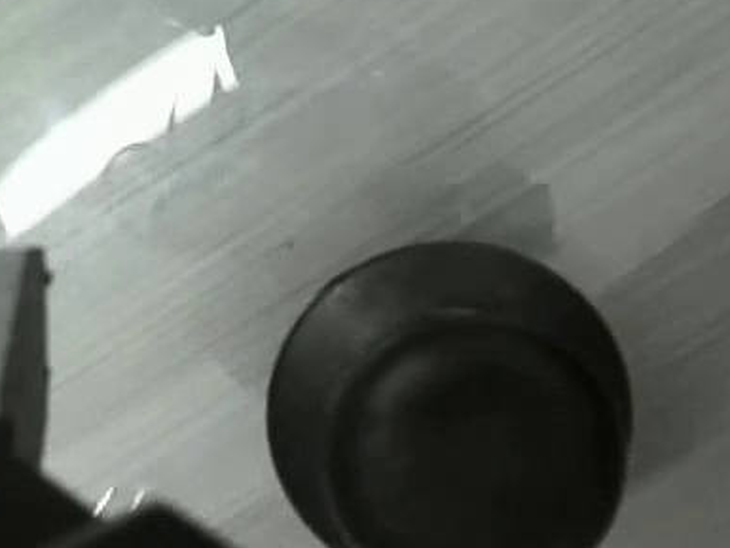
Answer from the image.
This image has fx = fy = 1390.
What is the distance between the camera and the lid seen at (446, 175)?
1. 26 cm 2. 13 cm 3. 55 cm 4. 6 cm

1

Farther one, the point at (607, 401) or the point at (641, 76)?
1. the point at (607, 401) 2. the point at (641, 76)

2

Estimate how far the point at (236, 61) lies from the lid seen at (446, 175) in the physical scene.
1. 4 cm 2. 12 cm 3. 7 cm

1

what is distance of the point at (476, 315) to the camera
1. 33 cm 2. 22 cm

2

